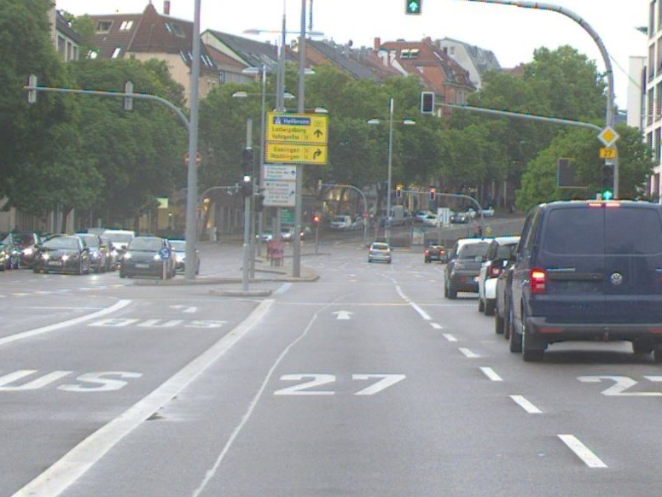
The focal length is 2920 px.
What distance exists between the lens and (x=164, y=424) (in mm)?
22879

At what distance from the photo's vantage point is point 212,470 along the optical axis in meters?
18.7

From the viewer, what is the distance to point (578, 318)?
34.9 m

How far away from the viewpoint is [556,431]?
73.0 feet

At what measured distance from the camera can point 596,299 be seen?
34897 mm

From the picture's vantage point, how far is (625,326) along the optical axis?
34.9 m

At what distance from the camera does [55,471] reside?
60.4 feet
